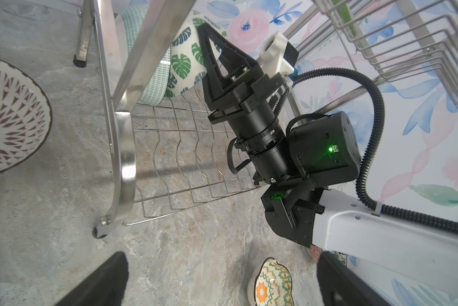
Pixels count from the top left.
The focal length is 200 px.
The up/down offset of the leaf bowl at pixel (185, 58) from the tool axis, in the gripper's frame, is 71 mm up.
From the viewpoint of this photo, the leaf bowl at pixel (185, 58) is 229 mm away.
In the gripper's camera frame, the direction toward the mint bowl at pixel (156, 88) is up.
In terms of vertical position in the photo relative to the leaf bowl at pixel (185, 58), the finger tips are further down.
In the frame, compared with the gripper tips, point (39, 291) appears lower.
